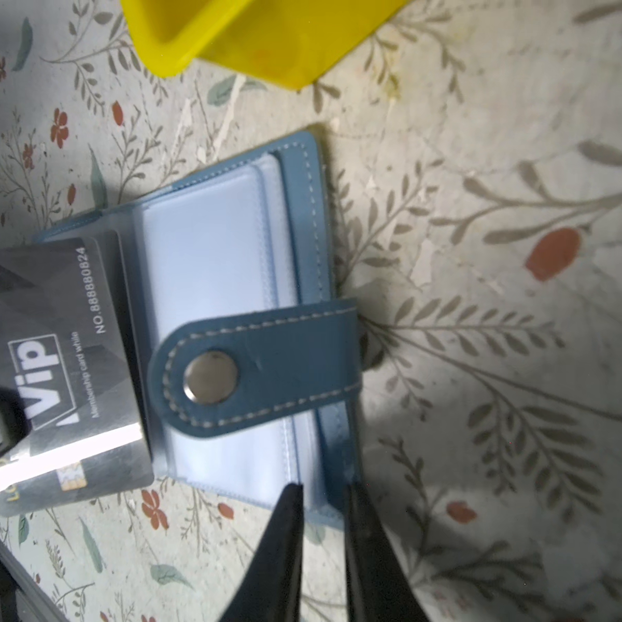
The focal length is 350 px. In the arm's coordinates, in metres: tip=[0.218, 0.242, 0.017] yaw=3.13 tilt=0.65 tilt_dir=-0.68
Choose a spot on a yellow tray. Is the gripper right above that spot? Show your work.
Yellow tray: at (281, 42)
Where the gripper would land: (333, 499)
Error right in the image ~ 0.001 m
Error up in the image ~ 0.102 m
Image right, in the arm's axes = (cos(yaw), sin(yaw)) = (cos(3.13), sin(3.13)) = (-1.000, 0.012)
Image up, in the arm's axes = (-sin(yaw), cos(yaw)) = (-0.012, -1.000)
Move = error right * image right + error up * image up = 0.001 * (-1.000, 0.012) + 0.102 * (-0.012, -1.000) = (-0.002, -0.102) m
New position = tip + move = (0.218, 0.242) + (-0.002, -0.102) = (0.216, 0.140) m
Distance to move = sqrt((-0.002)**2 + (-0.102)**2) = 0.102 m
Lined up (within 0.02 m)? 0.102 >= 0.02, so no
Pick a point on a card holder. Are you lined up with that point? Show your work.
Card holder: at (219, 249)
Where the gripper would land: (333, 499)
Error right in the image ~ -0.038 m
Error up in the image ~ 0.066 m
Image right, in the arm's axes = (cos(yaw), sin(yaw)) = (cos(3.13), sin(3.13)) = (-1.000, 0.012)
Image up, in the arm's axes = (-sin(yaw), cos(yaw)) = (-0.012, -1.000)
Move = error right * image right + error up * image up = -0.038 * (-1.000, 0.012) + 0.066 * (-0.012, -1.000) = (0.037, -0.066) m
New position = tip + move = (0.218, 0.242) + (0.037, -0.066) = (0.255, 0.176) m
Distance to move = sqrt(0.037**2 + (-0.066)**2) = 0.076 m
Lined up (within 0.02 m)? 0.076 >= 0.02, so no
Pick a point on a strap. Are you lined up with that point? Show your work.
Strap: at (309, 346)
Where the gripper would land: (333, 499)
Error right in the image ~ 0.004 m
Error up in the image ~ 0.044 m
Image right, in the arm's axes = (cos(yaw), sin(yaw)) = (cos(3.13), sin(3.13)) = (-1.000, 0.012)
Image up, in the arm's axes = (-sin(yaw), cos(yaw)) = (-0.012, -1.000)
Move = error right * image right + error up * image up = 0.004 * (-1.000, 0.012) + 0.044 * (-0.012, -1.000) = (-0.005, -0.044) m
New position = tip + move = (0.218, 0.242) + (-0.005, -0.044) = (0.213, 0.198) m
Distance to move = sqrt((-0.005)**2 + (-0.044)**2) = 0.044 m
Lined up (within 0.02 m)? 0.044 >= 0.02, so no
